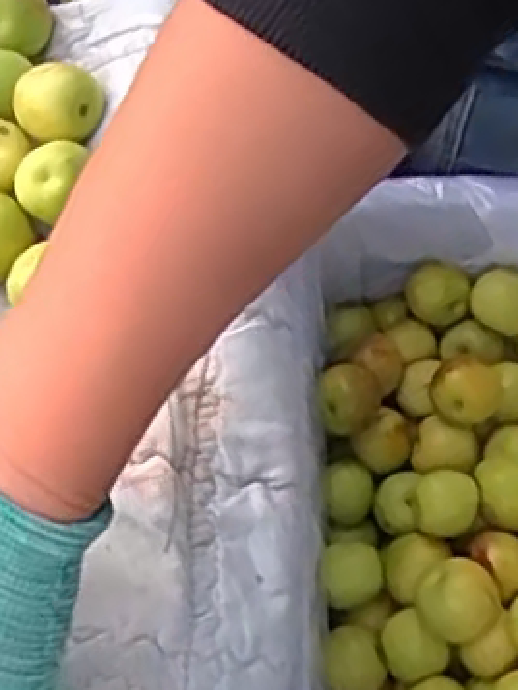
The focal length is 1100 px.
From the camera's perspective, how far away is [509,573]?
563mm

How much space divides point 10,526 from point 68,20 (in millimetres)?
284

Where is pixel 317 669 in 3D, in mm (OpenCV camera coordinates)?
(28, 153, 552)

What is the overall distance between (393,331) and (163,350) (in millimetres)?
369

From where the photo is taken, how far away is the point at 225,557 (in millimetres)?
410

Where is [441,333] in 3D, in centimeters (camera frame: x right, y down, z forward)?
(10.7, -0.8, 65.2)

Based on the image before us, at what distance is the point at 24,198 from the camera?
17.44 inches

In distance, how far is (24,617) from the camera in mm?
305

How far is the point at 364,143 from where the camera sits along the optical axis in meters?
0.295

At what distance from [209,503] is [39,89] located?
18.2cm

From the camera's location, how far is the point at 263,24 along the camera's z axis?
26.9 centimetres

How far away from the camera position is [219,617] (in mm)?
397

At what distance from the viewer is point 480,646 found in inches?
21.74

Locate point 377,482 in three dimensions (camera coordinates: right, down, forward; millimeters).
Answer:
(65, 73, 619)

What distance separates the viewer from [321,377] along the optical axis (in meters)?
0.602
